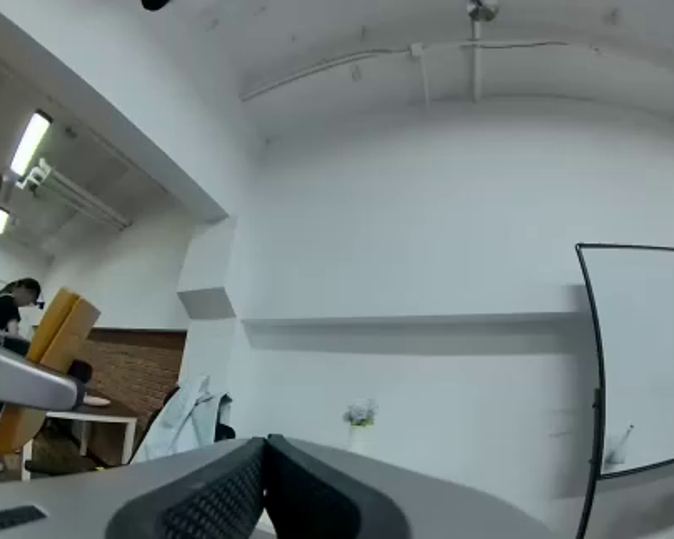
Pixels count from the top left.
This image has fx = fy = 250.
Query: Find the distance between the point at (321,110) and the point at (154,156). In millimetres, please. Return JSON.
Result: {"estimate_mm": 1332}
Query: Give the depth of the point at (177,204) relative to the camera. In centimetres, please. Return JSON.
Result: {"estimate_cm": 215.8}
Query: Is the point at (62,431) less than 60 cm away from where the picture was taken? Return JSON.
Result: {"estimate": false}
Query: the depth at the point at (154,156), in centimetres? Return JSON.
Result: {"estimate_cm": 112.5}
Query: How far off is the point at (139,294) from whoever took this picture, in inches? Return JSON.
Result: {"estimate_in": 69.1}
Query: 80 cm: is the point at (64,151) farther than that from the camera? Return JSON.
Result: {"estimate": true}
